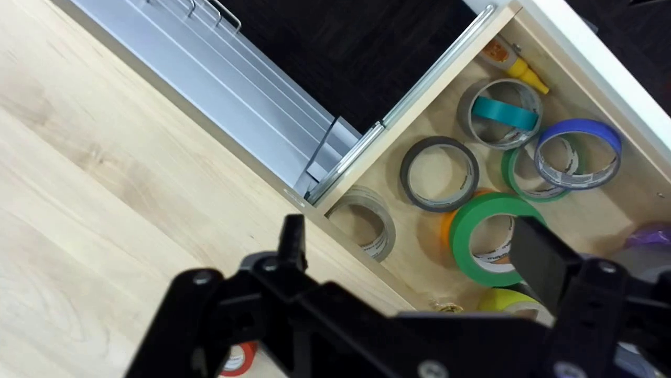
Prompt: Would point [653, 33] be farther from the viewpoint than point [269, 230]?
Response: yes

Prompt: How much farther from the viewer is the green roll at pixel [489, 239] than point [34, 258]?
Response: 13.1 cm

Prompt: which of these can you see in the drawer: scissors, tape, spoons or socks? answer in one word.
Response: tape

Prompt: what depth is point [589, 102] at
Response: 40.6 cm

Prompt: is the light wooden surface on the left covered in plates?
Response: no, there are no plates on it.

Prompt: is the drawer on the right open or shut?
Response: the drawer is open.

